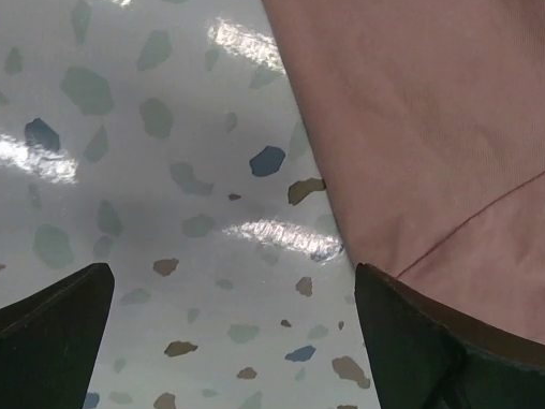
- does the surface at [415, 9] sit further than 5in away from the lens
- yes
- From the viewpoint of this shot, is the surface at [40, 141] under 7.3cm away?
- no
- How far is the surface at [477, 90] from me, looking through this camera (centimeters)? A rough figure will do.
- Estimated at 19cm.
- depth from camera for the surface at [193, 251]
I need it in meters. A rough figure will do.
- I'd say 0.18m.
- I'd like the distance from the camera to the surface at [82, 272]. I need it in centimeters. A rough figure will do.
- The surface at [82, 272] sits about 13cm away.
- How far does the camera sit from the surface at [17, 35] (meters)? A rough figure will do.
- The camera is 0.14m from the surface at [17, 35].
